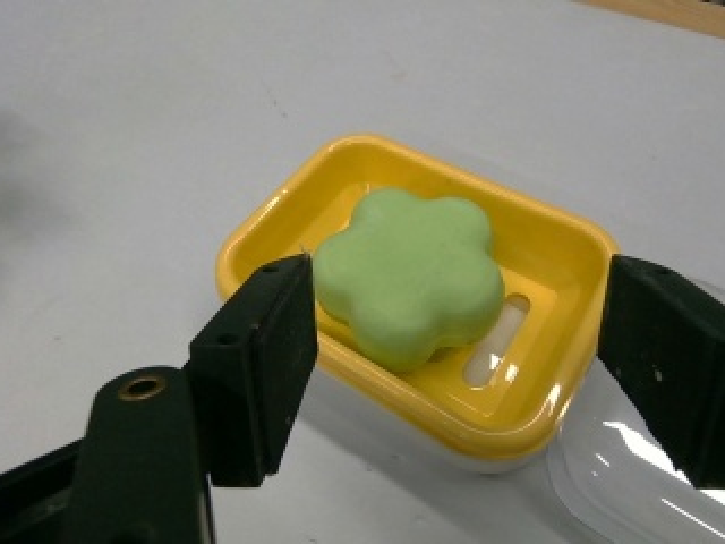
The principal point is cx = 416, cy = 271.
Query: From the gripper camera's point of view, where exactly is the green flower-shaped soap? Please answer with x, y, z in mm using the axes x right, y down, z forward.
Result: (-2, 3, 154)
